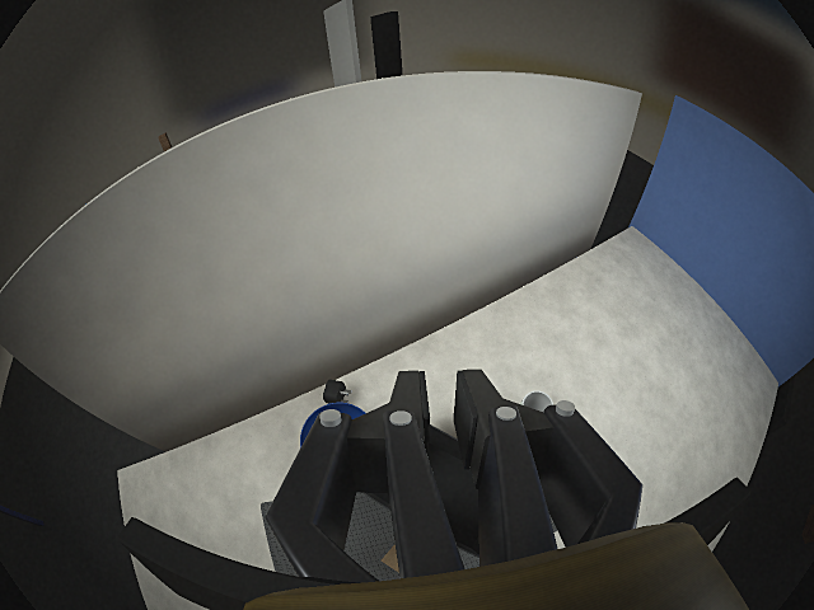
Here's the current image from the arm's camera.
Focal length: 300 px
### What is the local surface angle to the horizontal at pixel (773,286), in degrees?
90

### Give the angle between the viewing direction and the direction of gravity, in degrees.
39

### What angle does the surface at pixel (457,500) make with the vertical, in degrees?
90

